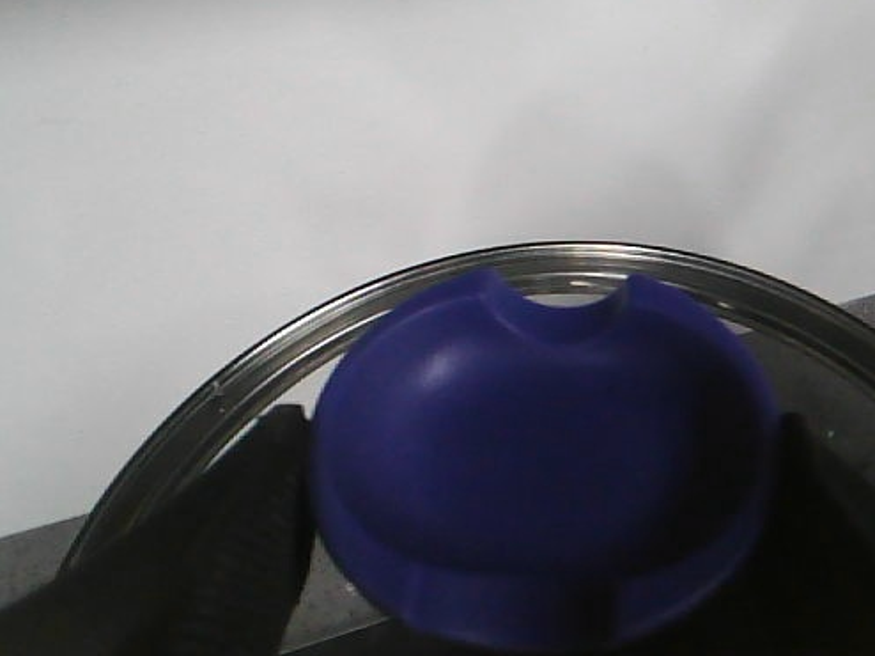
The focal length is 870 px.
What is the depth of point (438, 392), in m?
0.124
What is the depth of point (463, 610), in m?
0.096
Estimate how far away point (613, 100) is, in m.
0.391
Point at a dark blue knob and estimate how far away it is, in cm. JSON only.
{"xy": [542, 479], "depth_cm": 11.5}
